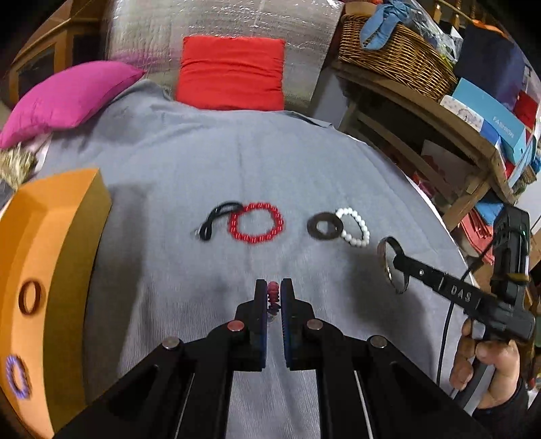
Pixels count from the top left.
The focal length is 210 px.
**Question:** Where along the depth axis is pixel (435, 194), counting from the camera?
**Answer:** 62.7 centimeters

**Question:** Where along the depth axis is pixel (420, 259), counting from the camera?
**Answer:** 28.0 centimeters

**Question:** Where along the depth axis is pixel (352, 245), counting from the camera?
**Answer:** 26.1 centimeters

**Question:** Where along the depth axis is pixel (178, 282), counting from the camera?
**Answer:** 18.5 centimeters

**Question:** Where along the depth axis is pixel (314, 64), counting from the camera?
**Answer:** 67.9 centimeters

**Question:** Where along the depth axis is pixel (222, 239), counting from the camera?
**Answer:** 22.6 centimeters

